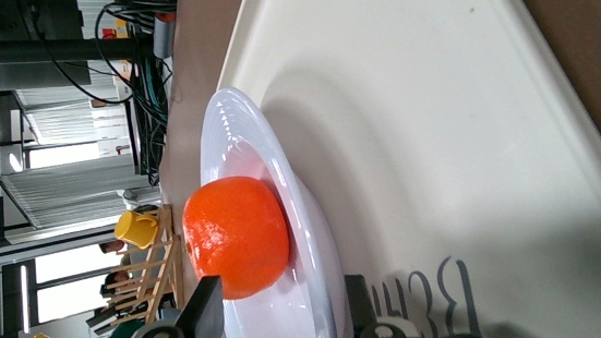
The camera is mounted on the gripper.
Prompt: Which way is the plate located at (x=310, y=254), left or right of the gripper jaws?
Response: Right.

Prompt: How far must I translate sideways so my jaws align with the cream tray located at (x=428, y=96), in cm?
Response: 5.0 cm right.

